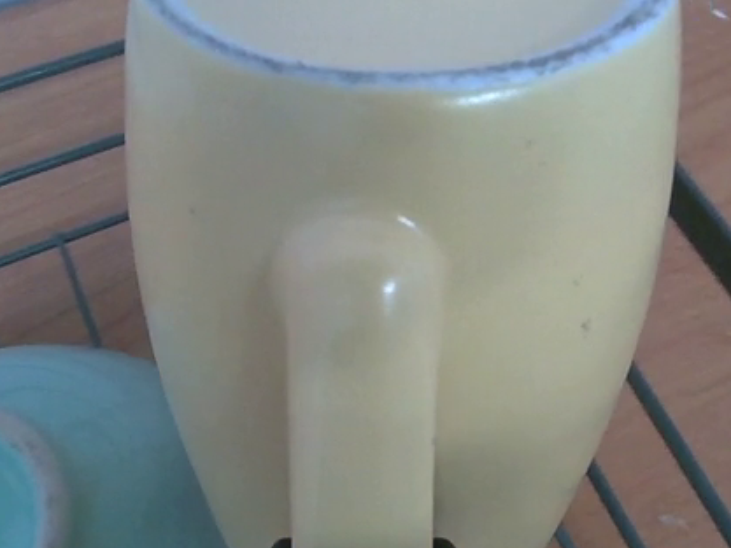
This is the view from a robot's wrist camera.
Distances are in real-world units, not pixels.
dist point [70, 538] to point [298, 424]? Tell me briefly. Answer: About 10.2 centimetres, straight-line.
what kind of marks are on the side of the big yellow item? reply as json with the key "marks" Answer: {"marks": "a few small dark specks"}
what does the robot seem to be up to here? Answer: it seems to be reaching for the handle of an upside-down mug on a wire rack.
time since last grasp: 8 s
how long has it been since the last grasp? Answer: 8 seconds
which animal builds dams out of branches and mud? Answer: a beaver
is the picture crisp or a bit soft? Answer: a bit soft and grainy
